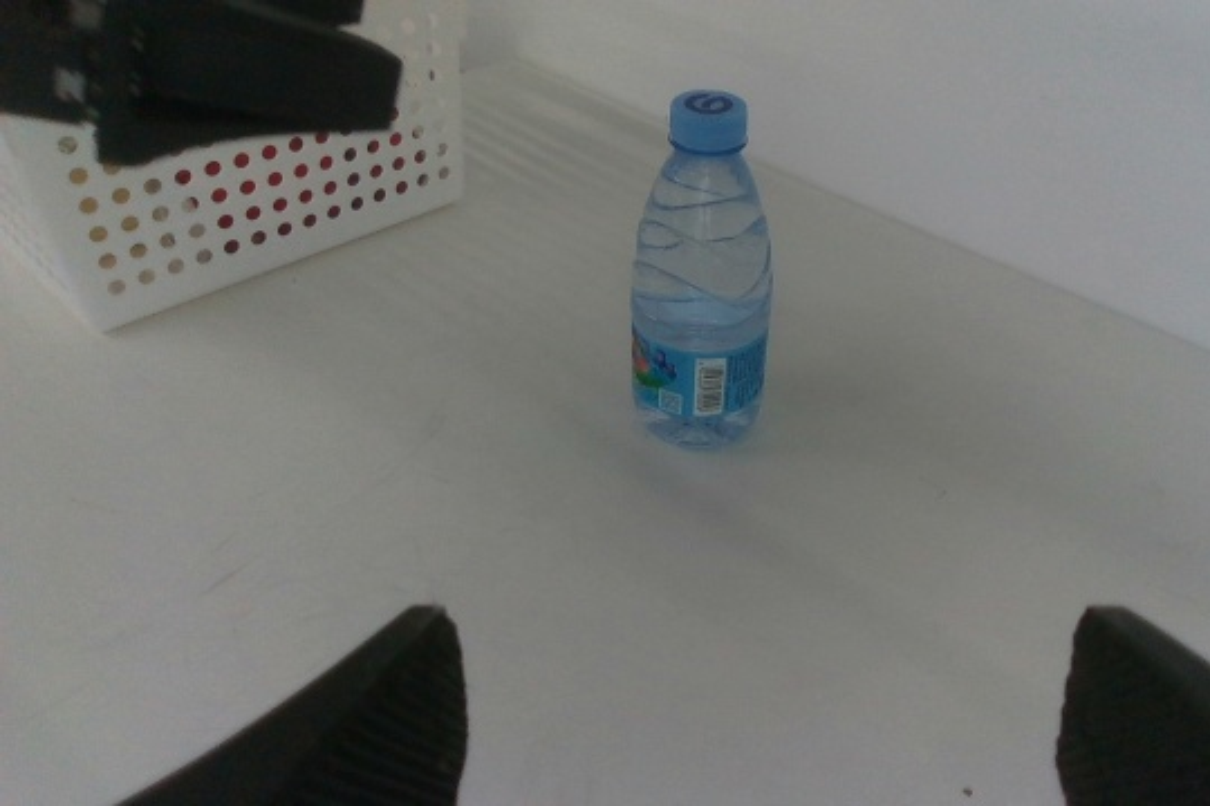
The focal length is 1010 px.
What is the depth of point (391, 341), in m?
0.547
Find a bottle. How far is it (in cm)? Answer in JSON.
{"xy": [704, 283], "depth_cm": 42.7}
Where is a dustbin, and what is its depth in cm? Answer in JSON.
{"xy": [247, 191], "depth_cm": 54.7}
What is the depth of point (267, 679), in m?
0.380
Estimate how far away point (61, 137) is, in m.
0.460
